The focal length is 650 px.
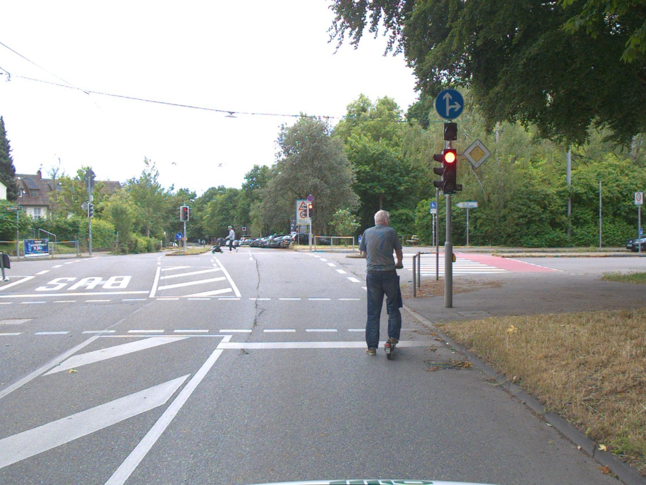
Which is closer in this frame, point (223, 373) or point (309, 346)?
point (223, 373)

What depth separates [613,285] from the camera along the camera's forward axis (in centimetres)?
1648

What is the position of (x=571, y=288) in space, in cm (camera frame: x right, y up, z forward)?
(626, -110, 1621)

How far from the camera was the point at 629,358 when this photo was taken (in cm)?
638

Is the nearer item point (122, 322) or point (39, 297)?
point (122, 322)

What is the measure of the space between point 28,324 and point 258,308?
435cm

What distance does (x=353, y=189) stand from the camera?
54355 millimetres

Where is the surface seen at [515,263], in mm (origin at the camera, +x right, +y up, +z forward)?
(8402, -887, 28100)

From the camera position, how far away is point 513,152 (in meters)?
42.1

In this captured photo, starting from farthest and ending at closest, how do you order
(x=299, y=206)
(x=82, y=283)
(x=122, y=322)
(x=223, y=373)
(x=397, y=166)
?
(x=397, y=166) → (x=299, y=206) → (x=82, y=283) → (x=122, y=322) → (x=223, y=373)

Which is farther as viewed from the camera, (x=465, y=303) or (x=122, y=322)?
(x=465, y=303)

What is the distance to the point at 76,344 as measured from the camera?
931cm

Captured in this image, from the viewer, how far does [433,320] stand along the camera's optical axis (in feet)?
37.6

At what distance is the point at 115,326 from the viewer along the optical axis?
1088 cm

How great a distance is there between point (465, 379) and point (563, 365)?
1046 millimetres

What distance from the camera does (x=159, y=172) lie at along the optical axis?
64241mm

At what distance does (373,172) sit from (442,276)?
133 feet

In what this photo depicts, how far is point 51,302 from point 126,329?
16.8 feet

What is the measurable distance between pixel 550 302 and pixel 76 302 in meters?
10.4

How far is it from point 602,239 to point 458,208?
9817mm

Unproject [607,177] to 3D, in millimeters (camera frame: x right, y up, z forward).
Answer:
(19486, 4249, 43961)

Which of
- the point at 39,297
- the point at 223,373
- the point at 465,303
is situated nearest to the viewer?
the point at 223,373

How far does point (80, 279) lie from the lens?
839 inches
